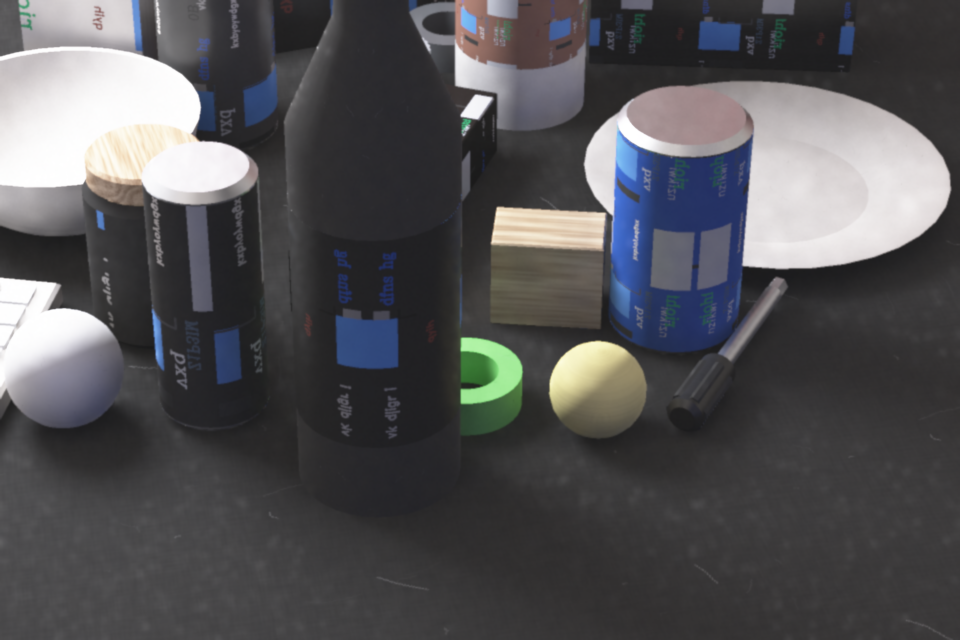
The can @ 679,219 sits 3.8 ft from the camera.
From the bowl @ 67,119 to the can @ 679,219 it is 1.3 ft.
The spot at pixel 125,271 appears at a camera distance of 3.9 ft.
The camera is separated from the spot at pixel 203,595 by 3.5 ft.
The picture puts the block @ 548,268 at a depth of 4.0 ft.
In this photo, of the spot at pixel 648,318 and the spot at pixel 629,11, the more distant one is the spot at pixel 629,11.
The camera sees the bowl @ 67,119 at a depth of 4.5 ft.
